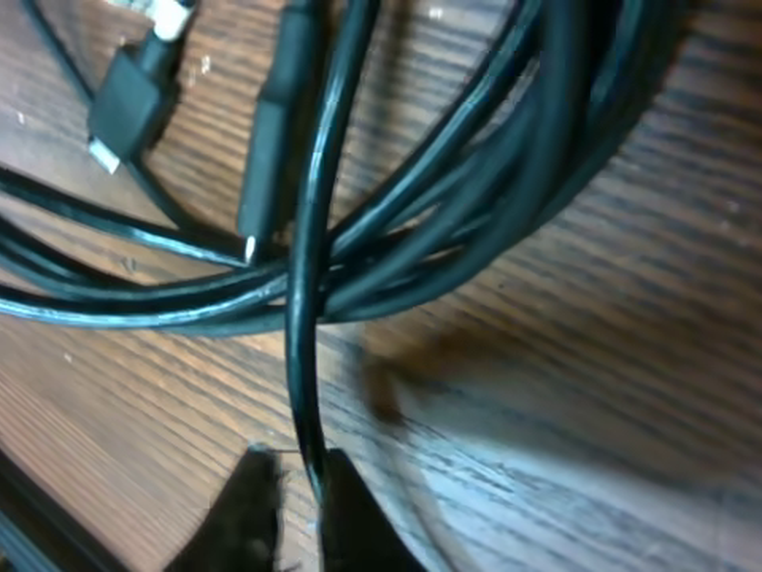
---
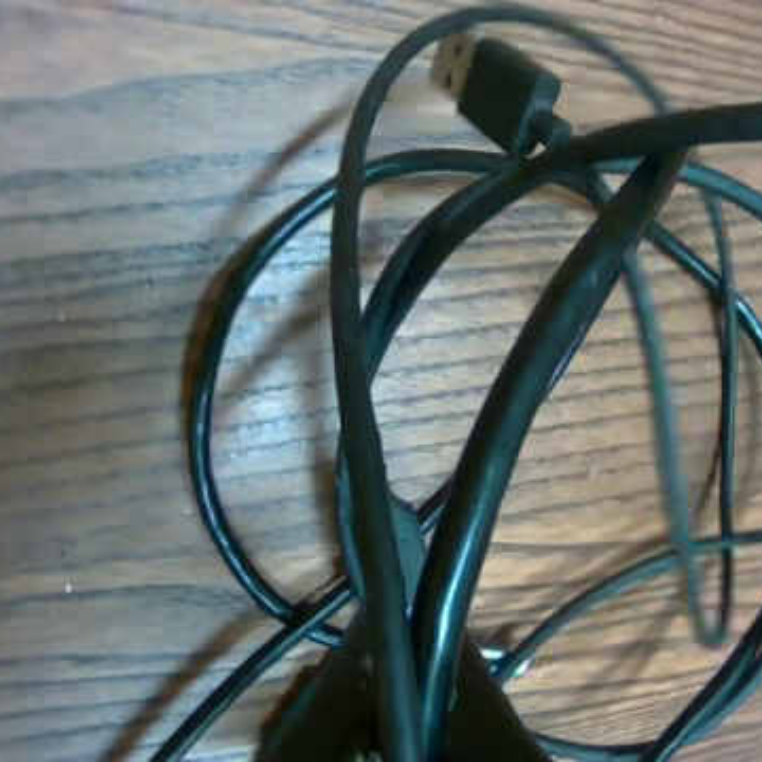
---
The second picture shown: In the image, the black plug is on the right.
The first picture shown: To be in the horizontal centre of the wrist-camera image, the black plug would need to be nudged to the right.
